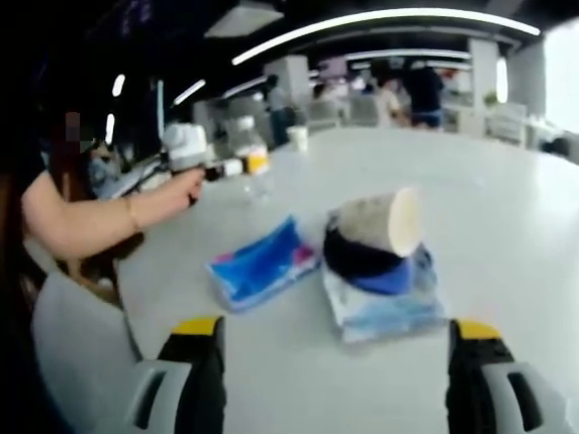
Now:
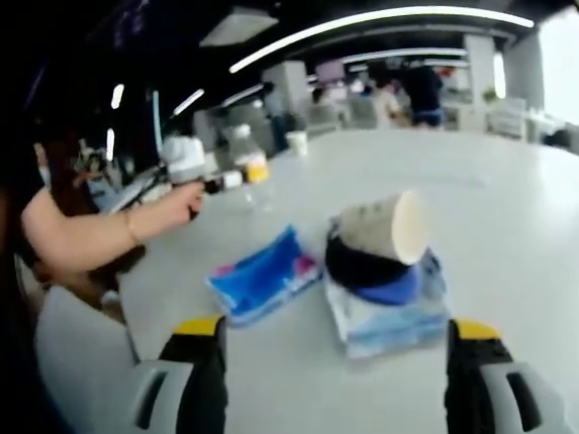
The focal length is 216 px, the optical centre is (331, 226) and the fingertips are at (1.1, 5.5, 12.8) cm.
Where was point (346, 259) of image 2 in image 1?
[343, 251]
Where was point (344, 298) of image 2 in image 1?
[340, 286]
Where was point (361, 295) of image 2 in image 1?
[356, 284]
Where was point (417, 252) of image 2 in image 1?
[411, 246]
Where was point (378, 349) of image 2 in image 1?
[372, 335]
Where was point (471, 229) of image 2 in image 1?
[464, 228]
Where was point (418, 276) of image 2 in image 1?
[411, 268]
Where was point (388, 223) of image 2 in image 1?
[385, 218]
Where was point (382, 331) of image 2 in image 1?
[376, 318]
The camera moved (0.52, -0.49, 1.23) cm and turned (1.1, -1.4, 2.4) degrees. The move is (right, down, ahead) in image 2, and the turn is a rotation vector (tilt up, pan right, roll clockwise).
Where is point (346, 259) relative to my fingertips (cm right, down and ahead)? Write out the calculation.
In image 1: (343, 251)
Lens distortion: small
With the camera's turn undone = (343, 251) rotated by (-1.1, 1.4, -2.4) degrees = (349, 255)
Shift in y = 255 - 259 = -4 px, too small to triangulate
Estimated depth ≈ 24.0 cm
Right of the camera = (x - centre x) * depth / focal length = (346 - 331) * 24.0 / 216 = 1.7 cm
Down from the camera = (y - centre y) * depth / focal length = (259 - 226) * 24.0 / 216 = 3.7 cm
Offset = (right, down, depth) - fingertips = (1.7, 3.7, 24.0) - (1.1, 5.5, 12.8) = (0.6, -1.8, 11.2) cm
Is that point where the fingertips would close? no
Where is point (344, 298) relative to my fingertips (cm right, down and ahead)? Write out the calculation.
In image 1: (340, 286)
Lens distortion: small
With the camera's turn undone = (340, 286) rotated by (-1.1, 1.4, -2.4) degrees = (348, 290)
Shift in y = 290 - 298 = -8 px, too small to triangulate
Estimated depth ≈ 21.0 cm
Right of the camera ≈ 1.2 cm
Down from the camera ≈ 7.3 cm
Offset = (right, down, depth) - fingertips = (1.2, 7.3, 21.0) - (1.1, 5.5, 12.8) = (0.1, 1.8, 8.2) cm
Is that point where the fingertips would close? no
